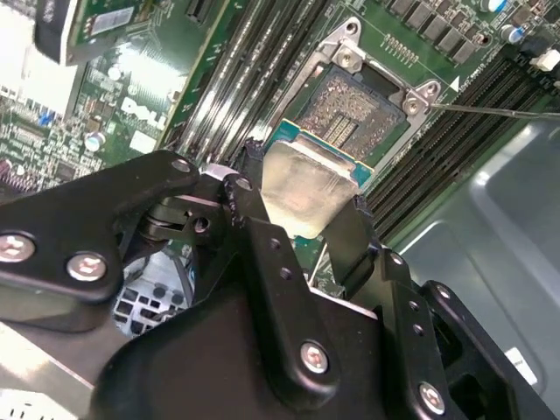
Query: Give me the range from the camera to the cpu at (308, 185). I need it in centimetres. A rough figure will do. Answer in a sentence.
Result: The depth of the cpu at (308, 185) is 15 cm.
Query: What's the distance from my viewpoint to the spot at (362, 397)? I need it in centimetres. A rough figure will do. Answer in a sentence.
Result: In camera coordinates, the spot at (362, 397) has a depth of 7 cm.
Query: Of the two, the spot at (209, 339) and the spot at (60, 144), which one is farther back? Answer in a sentence.
Result: From the camera's viewpoint, the farther of the spot at (209, 339) and the spot at (60, 144) is the spot at (60, 144).
Query: quick check: the spot at (488, 198) or the spot at (294, 290) closer to cam? Answer in a sentence.
Result: Of the spot at (294, 290) and the spot at (488, 198), the one nearer the lens is the spot at (294, 290).
Query: Q: distance between the spot at (209, 339) and the spot at (446, 125)? I need it in centimetres. A rough figure will do. Answer in a sentence.
Result: A straight line from the spot at (209, 339) to the spot at (446, 125) would be 19 cm long.
Query: Compute the depth of the spot at (206, 92) in camera coordinates. I need it in centimetres. A rough figure will do. Answer in a sentence.
Result: The spot at (206, 92) is at a depth of 19 cm.
